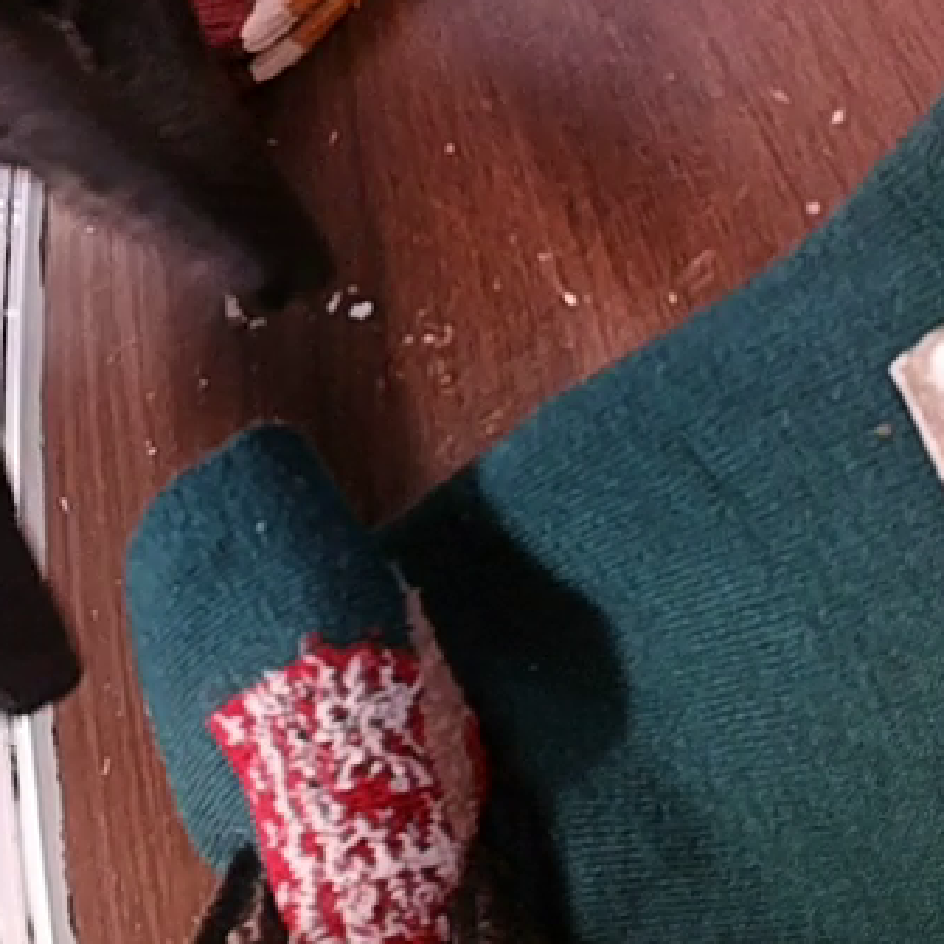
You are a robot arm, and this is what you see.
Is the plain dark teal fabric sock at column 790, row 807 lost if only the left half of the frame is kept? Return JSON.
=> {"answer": "yes"}
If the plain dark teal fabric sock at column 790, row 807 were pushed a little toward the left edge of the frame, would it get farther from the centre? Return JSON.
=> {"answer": "no"}
